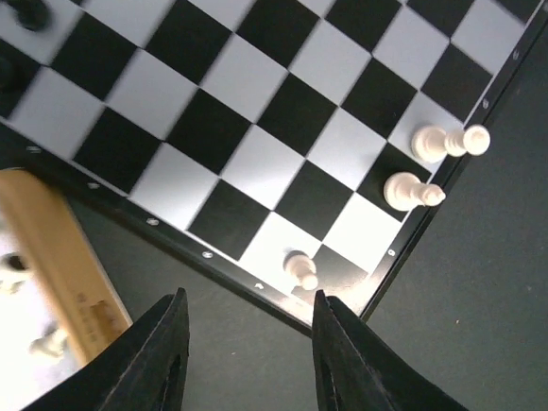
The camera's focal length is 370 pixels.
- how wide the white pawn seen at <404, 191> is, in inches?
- 0.7 inches
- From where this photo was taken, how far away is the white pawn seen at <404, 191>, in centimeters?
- 18.3 centimeters
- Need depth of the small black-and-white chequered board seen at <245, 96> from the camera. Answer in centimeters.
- 18.3 centimeters
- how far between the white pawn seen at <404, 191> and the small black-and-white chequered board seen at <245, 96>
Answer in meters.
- 0.092 meters
